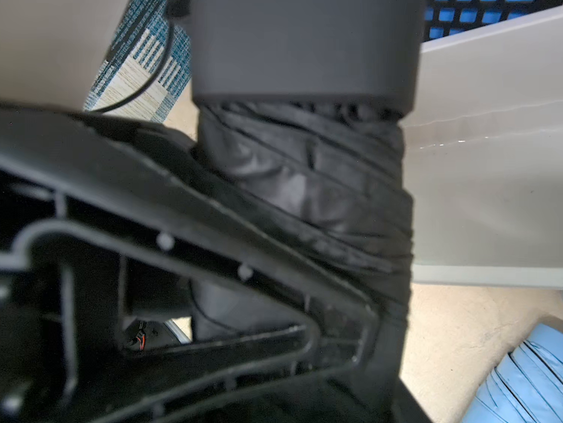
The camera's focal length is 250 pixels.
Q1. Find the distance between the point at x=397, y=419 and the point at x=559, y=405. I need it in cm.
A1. 29.3

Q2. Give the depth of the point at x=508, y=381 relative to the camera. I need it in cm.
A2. 23.1

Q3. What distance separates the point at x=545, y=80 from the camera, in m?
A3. 0.264

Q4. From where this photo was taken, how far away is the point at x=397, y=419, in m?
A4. 0.059

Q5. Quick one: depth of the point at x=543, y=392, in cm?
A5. 21.7

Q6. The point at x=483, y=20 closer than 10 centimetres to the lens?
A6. No.

